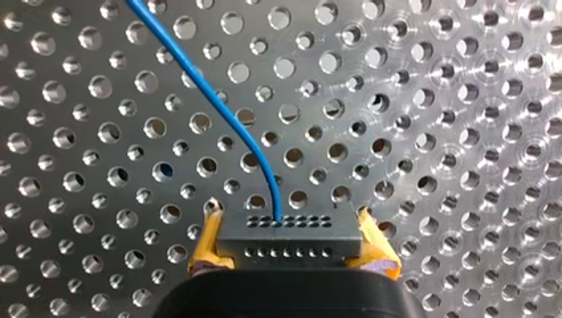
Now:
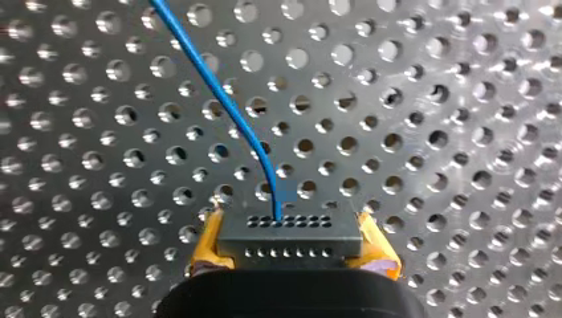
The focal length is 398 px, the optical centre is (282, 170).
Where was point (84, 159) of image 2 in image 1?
[64, 181]
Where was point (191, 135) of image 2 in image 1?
[177, 150]
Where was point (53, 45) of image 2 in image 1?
[30, 63]
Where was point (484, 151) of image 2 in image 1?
[471, 152]
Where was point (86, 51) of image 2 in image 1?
[67, 67]
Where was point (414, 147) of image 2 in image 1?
[402, 151]
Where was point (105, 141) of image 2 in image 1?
[86, 160]
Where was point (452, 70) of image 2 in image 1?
[436, 74]
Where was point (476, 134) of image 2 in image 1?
[462, 135]
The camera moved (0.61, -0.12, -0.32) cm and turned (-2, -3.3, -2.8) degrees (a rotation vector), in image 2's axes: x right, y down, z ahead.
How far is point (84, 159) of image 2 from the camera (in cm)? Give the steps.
Match in image 1: (64, 181)
Lens distortion: small
Without the rotation = (64, 181) rotated by (2, 3.3, 2.8) degrees = (93, 157)
Shift in x = 93 - 84 = 9 px, too small to triangulate
Estimated depth ≈ 19.0 cm
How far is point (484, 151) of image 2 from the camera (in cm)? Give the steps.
Match in image 1: (471, 152)
Lens distortion: small
Without the rotation = (471, 152) rotated by (2, 3.3, 2.8) degrees = (501, 147)
Shift in x = 501 - 484 = 17 px
Pixels from centre = 501 - 282 = 219 px
Depth = (focal length × move right - pixels from centre × move ahead) / shift = (398 × 0.61 - 219 × (-0.32)) / 17 = (242.78 - (-70.08)) / 17 = 312.86 / 17 = 18.4 cm
